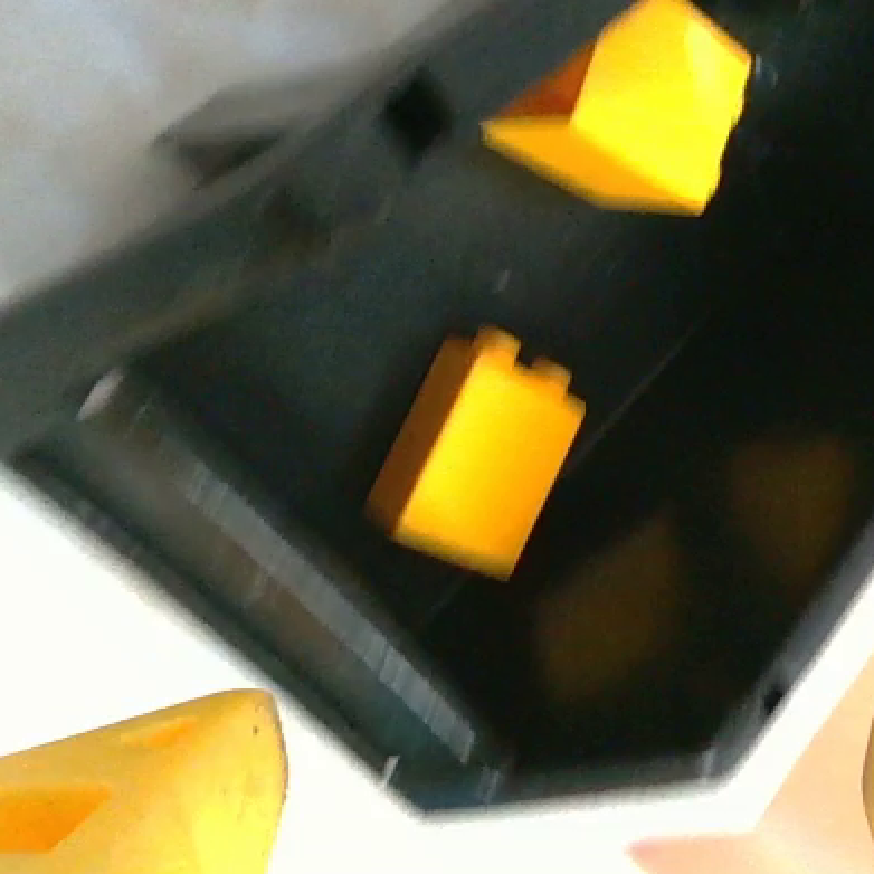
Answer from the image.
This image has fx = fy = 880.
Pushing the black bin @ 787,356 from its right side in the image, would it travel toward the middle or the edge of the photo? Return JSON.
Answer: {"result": "the middle"}
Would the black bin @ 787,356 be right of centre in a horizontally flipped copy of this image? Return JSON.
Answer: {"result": "no"}
